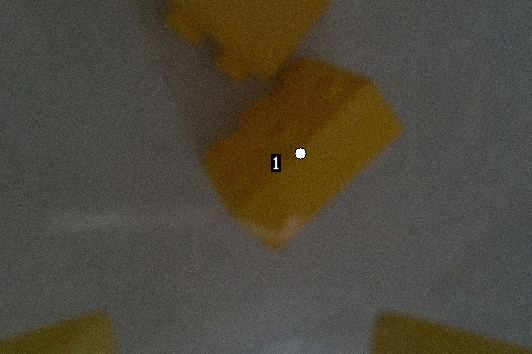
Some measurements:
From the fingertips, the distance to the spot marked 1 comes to 4.6 cm.
